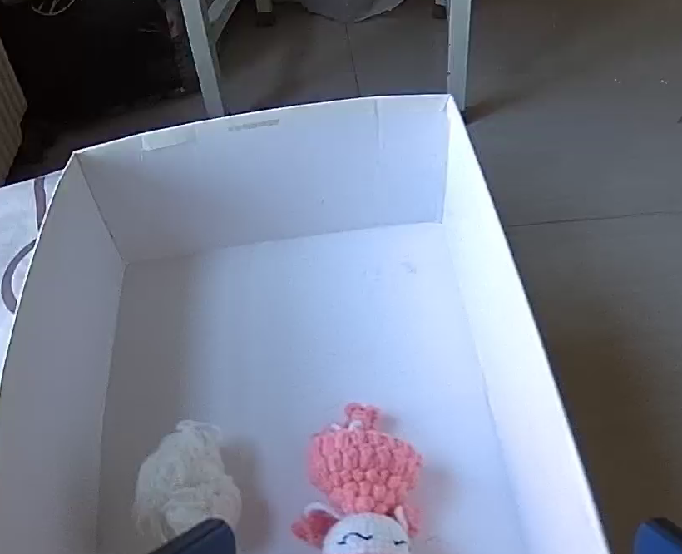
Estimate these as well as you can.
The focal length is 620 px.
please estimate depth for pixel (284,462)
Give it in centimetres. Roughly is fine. about 36 cm
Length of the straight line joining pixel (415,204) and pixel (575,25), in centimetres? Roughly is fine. about 80 cm
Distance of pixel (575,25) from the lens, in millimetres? about 1034 mm
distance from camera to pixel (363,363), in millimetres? about 397 mm
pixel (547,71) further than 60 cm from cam yes
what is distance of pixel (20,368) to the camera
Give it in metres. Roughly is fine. about 0.29 m
